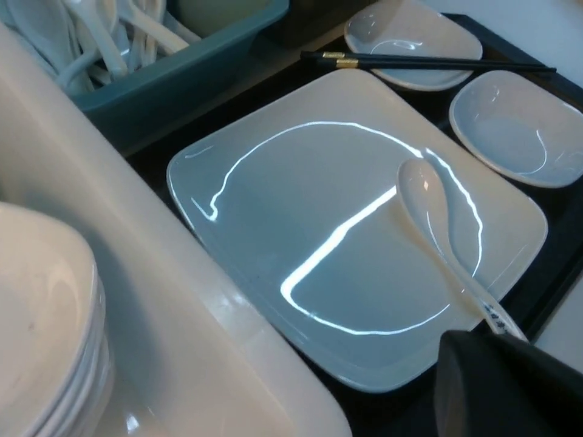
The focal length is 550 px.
**Question:** what depth is the spot at <251, 417> at
(Unit: cm)
**Answer:** 22.3

**Question:** In terms of distance to the camera, which is greater: the spot at <335, 62> or the spot at <84, 127>?
**Answer:** spot at <335, 62>

**Question:** Which of these is closer to the viewer: the spot at <22, 237> or the spot at <246, 217>?
**Answer:** spot at <22, 237>

**Question:** Which object lies further away from the lens, the spot at <67, 259> or the spot at <135, 22>?
**Answer:** spot at <135, 22>

**Question:** Quick check: how far is the spot at <135, 22> from the spot at <84, 127>? (Unit: cm)
**Answer:** 23.7

**Question:** how far apart the spot at <246, 217> and the spot at <251, 417>
(Unit: cm)
**Answer:** 20.7

